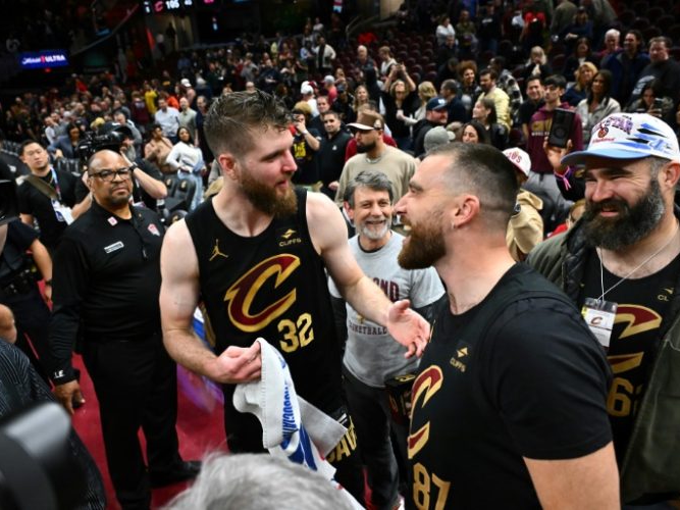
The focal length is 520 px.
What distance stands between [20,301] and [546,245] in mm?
3619

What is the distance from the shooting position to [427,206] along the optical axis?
1561mm

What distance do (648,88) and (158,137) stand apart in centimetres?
626

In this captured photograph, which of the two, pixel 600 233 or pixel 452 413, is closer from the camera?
pixel 452 413

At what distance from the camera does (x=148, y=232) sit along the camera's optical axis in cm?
305

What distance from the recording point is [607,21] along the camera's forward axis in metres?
9.56

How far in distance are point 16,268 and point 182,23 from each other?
27.3m

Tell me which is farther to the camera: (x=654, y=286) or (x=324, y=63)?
(x=324, y=63)

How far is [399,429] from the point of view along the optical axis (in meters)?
2.56

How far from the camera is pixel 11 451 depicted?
1.64ft

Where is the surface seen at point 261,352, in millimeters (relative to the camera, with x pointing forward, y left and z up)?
(1770, 268, -333)

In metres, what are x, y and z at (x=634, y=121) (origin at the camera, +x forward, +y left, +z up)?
(1.79, -1.03, 0.46)

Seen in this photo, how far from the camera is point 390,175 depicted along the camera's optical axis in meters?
4.71

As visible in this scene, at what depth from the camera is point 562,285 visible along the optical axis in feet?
6.55

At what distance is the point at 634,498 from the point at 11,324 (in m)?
2.42

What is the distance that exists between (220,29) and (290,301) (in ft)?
92.9

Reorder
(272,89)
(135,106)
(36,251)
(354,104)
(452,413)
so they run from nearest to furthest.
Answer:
1. (452,413)
2. (36,251)
3. (354,104)
4. (272,89)
5. (135,106)

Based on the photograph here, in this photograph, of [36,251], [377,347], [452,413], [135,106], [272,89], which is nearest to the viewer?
[452,413]

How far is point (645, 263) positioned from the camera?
5.94ft

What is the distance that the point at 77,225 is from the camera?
2.84 m

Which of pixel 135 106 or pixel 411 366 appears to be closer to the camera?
pixel 411 366

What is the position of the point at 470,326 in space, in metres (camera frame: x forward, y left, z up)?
(1.36, -0.34, -0.19)

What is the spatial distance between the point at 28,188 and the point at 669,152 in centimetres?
507
